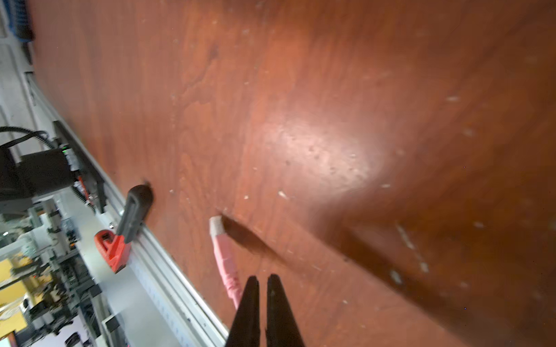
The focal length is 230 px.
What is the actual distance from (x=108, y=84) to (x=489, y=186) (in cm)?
28.5

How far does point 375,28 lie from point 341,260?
0.089 meters

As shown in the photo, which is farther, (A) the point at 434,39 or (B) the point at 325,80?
(B) the point at 325,80

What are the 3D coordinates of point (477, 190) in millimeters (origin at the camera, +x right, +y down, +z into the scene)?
(58, 4, 72)

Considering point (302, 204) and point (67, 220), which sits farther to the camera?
point (67, 220)

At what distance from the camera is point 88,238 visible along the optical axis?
0.545 meters

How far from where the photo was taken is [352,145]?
0.293 ft

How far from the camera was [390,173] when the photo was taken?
3.34 inches

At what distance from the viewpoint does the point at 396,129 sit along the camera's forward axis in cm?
7.9

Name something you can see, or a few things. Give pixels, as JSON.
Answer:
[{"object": "pink cable", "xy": [225, 259]}]

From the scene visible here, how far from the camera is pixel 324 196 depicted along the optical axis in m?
0.104

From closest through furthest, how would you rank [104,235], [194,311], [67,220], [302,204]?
[302,204], [194,311], [104,235], [67,220]

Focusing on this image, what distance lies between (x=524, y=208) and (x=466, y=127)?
0.082 ft

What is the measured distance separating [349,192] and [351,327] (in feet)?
0.222

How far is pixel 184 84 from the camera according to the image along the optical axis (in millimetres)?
140

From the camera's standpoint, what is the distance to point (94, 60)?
0.218m

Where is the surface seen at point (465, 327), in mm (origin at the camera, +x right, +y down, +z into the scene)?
(64, 49, 87)

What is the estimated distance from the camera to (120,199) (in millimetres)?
297
